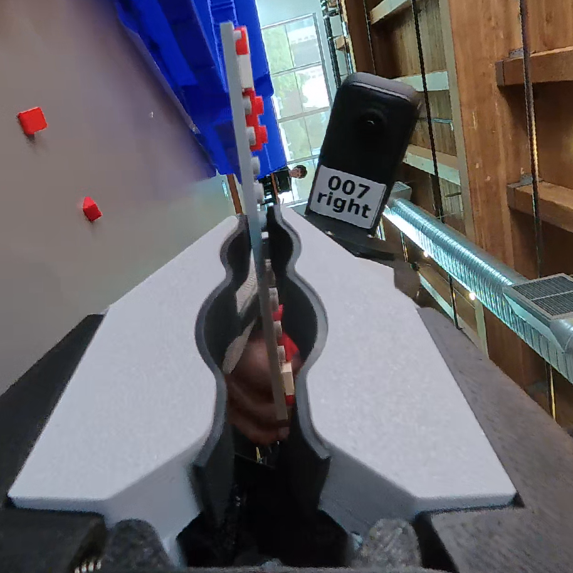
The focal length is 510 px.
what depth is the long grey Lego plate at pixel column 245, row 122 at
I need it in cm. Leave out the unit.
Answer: 13.1
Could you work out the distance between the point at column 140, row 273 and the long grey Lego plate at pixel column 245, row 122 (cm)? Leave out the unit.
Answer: 17.0
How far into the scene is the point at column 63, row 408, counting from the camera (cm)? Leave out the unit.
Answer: 7.5
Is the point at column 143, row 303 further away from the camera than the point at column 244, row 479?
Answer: Nope
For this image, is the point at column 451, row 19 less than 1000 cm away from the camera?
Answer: Yep
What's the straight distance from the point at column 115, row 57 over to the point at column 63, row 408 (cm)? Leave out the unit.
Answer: 31.1
